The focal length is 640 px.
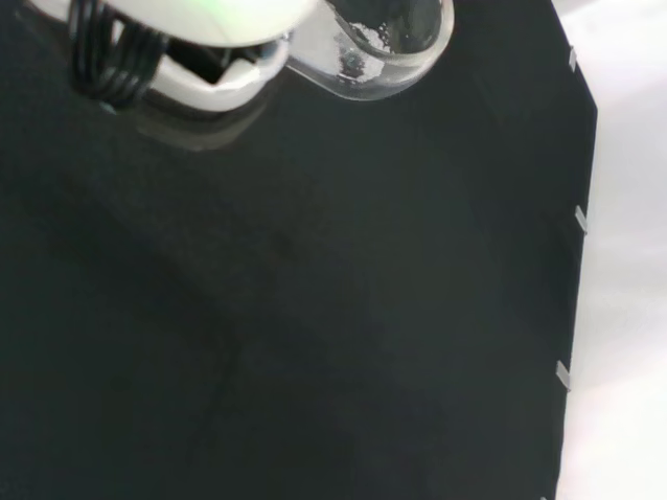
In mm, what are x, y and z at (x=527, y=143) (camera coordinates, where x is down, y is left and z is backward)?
(-132, -240, -795)

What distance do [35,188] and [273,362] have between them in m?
0.177

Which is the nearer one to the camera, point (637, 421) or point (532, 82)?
point (637, 421)

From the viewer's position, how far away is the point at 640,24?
1.085 m

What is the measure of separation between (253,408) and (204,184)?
0.138m

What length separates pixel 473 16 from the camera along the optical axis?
71.8 cm

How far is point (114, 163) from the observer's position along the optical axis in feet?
1.102

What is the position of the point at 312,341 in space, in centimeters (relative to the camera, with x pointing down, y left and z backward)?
(6.3, 1.5, -43.7)

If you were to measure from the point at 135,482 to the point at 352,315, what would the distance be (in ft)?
0.667

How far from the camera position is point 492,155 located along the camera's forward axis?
27.96 inches

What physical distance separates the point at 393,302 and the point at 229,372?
0.184 meters

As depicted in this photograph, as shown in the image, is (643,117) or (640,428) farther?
(643,117)

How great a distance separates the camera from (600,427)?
73.2 cm

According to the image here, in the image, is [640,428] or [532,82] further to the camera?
[532,82]

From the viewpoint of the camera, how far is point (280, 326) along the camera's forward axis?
415 mm

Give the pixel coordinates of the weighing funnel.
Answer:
(375,46)

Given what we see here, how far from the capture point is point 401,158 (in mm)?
560

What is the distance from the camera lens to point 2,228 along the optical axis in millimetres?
287
